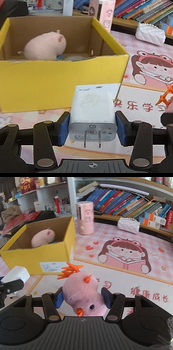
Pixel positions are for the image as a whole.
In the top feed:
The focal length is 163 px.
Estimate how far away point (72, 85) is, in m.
0.278
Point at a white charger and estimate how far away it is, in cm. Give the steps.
Pixel: (92, 109)
Edges: (70, 114), (115, 116)
Size in the image = √((115 - 70)² + (116 - 114)²) = 45 px
Physical size ≈ 3.6 cm
Depth = focal length · physical size / size in the image = 163 · 3.6 / 45 = 13.0 cm
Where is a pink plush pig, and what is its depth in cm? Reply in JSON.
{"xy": [45, 46], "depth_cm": 35.5}
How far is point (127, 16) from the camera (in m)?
0.739
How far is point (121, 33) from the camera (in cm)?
68.3
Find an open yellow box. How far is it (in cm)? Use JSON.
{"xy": [54, 77], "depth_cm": 25.4}
